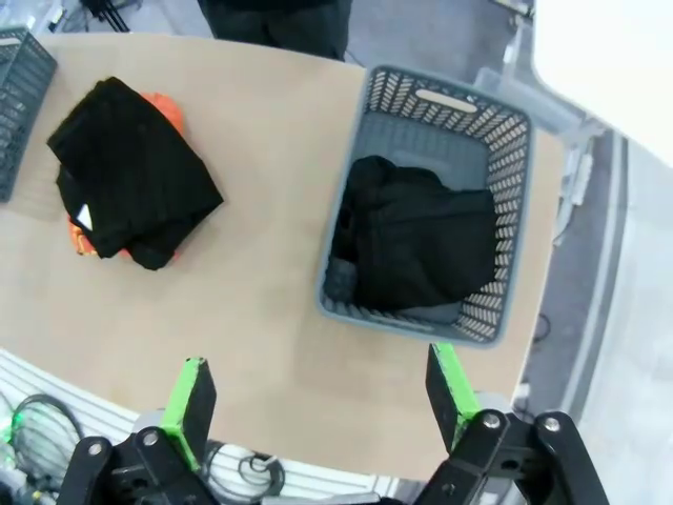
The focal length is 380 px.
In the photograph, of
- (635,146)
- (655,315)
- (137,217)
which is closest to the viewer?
(137,217)

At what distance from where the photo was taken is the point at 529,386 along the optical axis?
145.3 centimetres

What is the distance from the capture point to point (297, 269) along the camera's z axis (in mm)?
521

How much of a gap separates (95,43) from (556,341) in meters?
1.853

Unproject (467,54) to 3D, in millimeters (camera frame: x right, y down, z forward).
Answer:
(589, -932, 1470)

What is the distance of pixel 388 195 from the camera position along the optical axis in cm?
40.8

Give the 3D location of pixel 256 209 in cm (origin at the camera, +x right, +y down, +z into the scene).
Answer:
(-11.1, -7.2, 51.9)

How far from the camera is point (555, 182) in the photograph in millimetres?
544

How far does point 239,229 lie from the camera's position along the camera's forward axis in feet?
1.697

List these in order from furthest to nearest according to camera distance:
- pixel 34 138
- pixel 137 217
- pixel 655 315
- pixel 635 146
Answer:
1. pixel 635 146
2. pixel 655 315
3. pixel 34 138
4. pixel 137 217

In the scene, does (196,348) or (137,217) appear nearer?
(137,217)

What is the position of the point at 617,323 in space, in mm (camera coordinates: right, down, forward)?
(1244, 270, 1350)

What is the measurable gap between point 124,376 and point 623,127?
0.992m

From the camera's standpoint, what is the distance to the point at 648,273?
1.232 metres

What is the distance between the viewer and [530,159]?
412 millimetres

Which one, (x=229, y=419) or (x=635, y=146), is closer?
(x=229, y=419)

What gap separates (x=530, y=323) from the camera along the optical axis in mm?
536

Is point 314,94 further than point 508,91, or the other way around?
point 508,91

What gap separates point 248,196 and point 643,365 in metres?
1.567

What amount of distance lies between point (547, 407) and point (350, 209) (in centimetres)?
156.9

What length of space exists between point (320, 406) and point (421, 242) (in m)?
0.277

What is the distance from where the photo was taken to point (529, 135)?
1.374ft

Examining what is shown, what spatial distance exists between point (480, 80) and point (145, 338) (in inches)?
56.60
